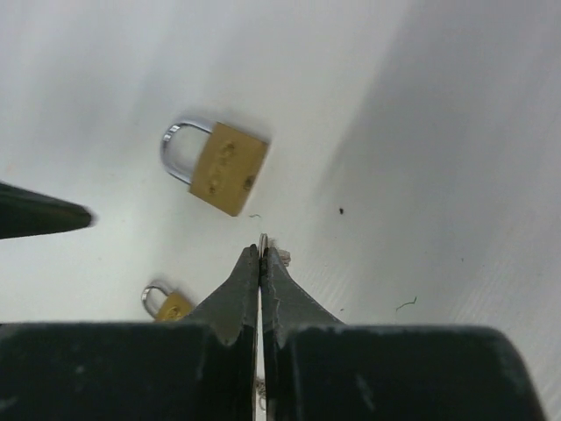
| estimated depth of point [528, 185] | 10.0 inches |
| measured depth of point [557, 308] | 9.6 inches |
| point [513, 324] depth from viewpoint | 10.0 inches |
